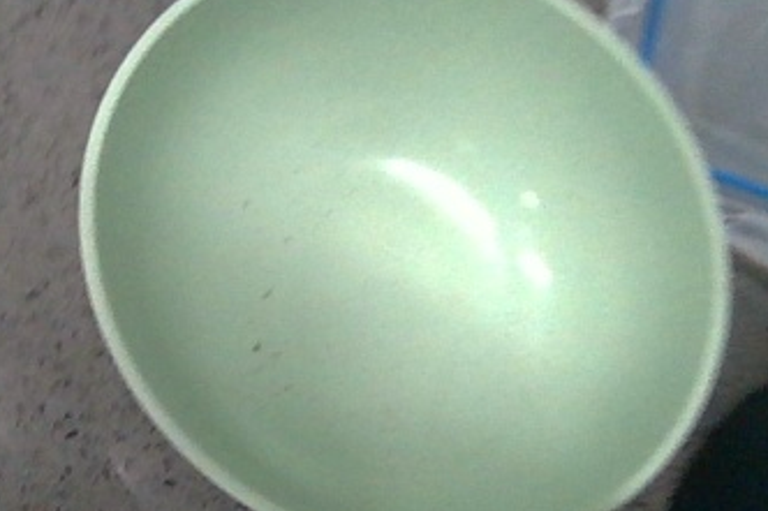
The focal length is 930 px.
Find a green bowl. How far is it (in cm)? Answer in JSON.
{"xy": [405, 246], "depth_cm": 23.0}
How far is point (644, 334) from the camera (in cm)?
19.8
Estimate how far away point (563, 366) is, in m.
0.21
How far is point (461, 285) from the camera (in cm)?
22.9
